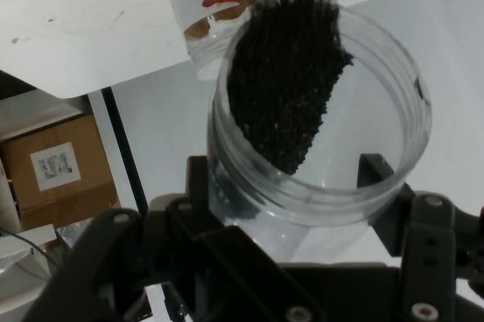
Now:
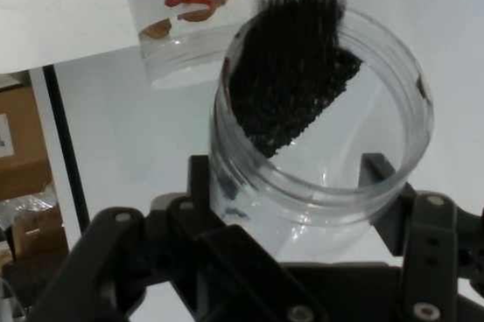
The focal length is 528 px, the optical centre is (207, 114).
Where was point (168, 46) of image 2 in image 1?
[208, 40]
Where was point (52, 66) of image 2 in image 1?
[110, 89]
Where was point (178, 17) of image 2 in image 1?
[214, 16]
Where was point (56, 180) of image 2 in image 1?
[121, 200]
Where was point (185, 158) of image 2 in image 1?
hidden
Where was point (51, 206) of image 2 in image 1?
hidden
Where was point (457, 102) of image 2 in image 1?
out of view
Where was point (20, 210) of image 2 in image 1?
hidden
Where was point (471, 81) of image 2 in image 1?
out of view
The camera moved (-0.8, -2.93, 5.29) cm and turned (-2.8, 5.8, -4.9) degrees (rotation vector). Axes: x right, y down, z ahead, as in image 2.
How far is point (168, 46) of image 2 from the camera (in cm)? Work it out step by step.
Match in image 1: (208, 40)
Lens distortion: small
Corrected for the turn = (208, 40) rotated by (2.8, -5.8, 4.9) degrees = (162, 11)
Shift in y = 11 - 46 = -35 px
Pixels from centre = 11 - 114 = -103 px
Depth = (focal length * move down - pixels from centre * move ahead) / shift = (528 * (-2.93) - (-103) * 5.29) / (-35) = (-1547.04 - (-544.87)) / (-35) = -1002.17 / (-35) = 28.6 cm
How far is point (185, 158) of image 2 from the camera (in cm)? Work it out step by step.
Match in image 1: hidden, so can't triangulate
Estimated depth: about 102.1 cm
